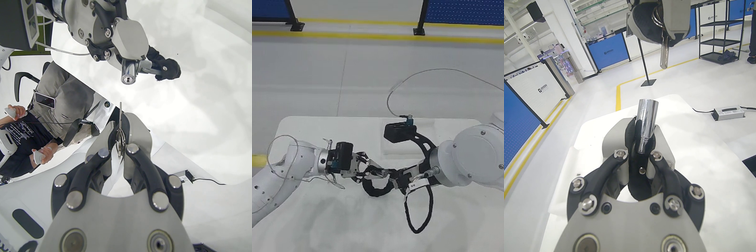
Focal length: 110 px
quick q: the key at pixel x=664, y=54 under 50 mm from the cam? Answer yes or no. no
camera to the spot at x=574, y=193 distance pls around 68 mm
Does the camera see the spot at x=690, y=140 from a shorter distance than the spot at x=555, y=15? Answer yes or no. yes
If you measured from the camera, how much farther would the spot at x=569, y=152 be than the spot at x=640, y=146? around 366 mm
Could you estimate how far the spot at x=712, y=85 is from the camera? around 1705 mm
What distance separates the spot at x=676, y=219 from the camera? around 53 mm
